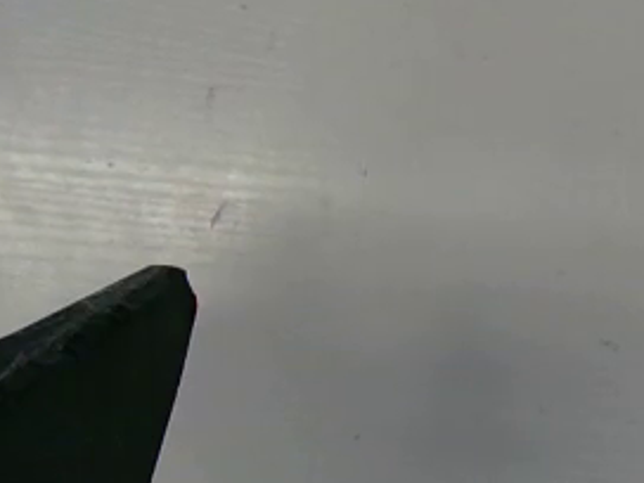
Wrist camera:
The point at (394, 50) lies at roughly 31.6 cm from the camera.
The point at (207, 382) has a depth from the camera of 31.3 cm.
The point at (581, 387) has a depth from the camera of 32.0 cm.
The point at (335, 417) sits 31.5 cm from the camera.
